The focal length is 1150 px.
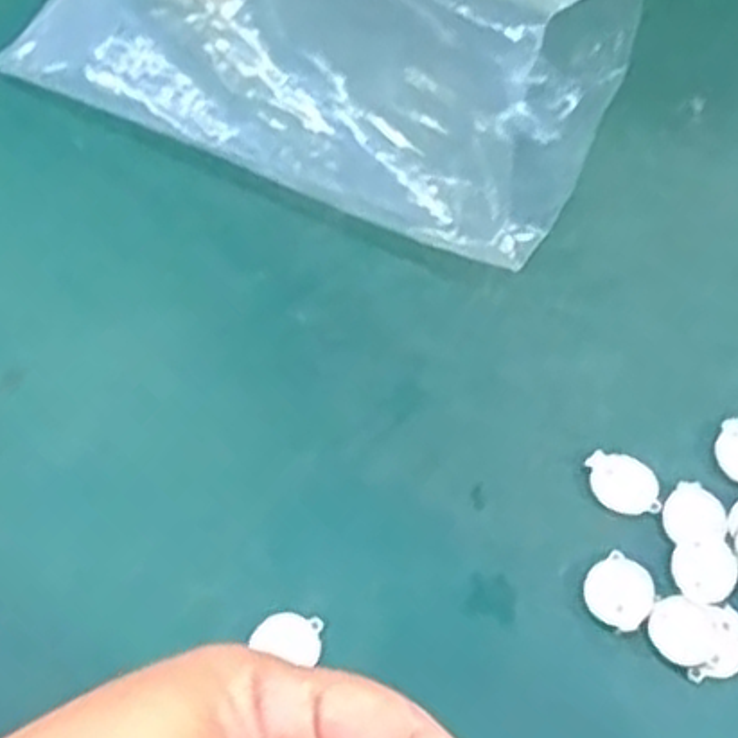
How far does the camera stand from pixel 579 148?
1.234 ft

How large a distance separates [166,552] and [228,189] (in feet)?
0.42

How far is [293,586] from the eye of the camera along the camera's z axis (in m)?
0.30

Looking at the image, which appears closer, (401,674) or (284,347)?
(401,674)

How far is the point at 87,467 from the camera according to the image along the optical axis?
1.031ft

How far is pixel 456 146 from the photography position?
1.218 feet

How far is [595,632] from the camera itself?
29.4cm

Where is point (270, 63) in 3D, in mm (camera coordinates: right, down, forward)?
(-33, -101, 378)

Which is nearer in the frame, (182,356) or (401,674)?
(401,674)

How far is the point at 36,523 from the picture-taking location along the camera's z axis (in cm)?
30.6

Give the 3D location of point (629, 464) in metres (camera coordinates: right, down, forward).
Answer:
(0.071, 0.026, 0.319)

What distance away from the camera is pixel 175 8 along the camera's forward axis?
391 millimetres

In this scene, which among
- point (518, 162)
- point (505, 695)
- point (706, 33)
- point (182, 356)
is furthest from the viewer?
point (706, 33)

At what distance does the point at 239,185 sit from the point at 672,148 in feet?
0.48

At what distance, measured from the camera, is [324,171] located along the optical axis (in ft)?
1.17

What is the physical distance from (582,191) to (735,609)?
0.467 feet

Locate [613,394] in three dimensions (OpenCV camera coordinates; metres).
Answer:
(0.069, 0.007, 0.332)

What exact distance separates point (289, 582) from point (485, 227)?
12.7 cm

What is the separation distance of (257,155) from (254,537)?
12.7 cm

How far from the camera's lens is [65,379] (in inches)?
12.91

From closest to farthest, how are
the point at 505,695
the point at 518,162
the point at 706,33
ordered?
the point at 505,695, the point at 518,162, the point at 706,33

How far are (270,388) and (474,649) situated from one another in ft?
0.30

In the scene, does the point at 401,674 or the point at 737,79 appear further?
the point at 737,79
